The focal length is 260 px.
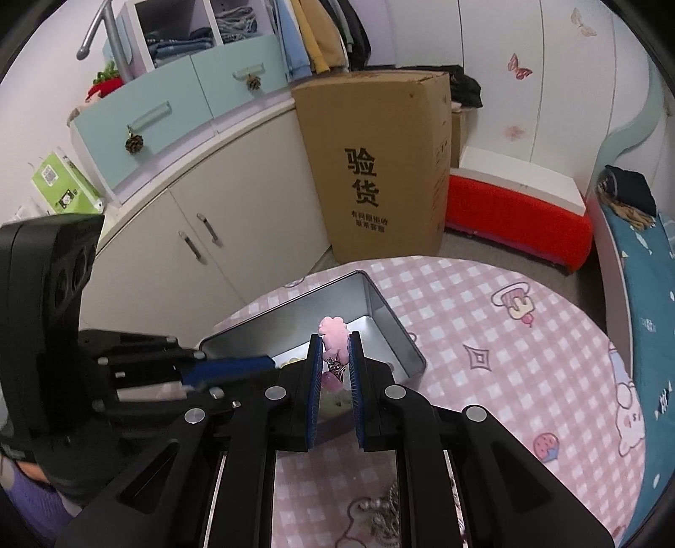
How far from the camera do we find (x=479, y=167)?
0.960 m

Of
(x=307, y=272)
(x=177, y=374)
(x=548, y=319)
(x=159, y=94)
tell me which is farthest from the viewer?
(x=307, y=272)

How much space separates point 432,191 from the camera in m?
0.750

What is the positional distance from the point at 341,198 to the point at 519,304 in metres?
0.819

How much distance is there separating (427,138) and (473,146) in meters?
0.772

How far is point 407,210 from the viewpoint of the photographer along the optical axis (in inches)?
32.89

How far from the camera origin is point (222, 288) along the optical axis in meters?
0.775

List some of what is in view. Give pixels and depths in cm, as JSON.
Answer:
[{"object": "pink flower charm", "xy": [333, 333], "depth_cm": 13.3}]

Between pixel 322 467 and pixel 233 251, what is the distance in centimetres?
71.2

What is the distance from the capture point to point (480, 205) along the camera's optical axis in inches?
39.36

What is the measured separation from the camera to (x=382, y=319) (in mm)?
208

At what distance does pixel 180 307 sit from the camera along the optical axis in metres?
0.651

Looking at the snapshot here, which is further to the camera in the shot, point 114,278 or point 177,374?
point 114,278

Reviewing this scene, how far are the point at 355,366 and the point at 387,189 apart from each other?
805 millimetres

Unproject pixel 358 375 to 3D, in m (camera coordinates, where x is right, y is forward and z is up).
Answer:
(0.009, 0.089, -0.034)

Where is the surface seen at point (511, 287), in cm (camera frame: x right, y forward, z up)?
(19.2, 23.2, -0.7)

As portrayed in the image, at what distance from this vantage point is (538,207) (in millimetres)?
817

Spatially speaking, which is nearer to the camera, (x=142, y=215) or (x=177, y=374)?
(x=177, y=374)
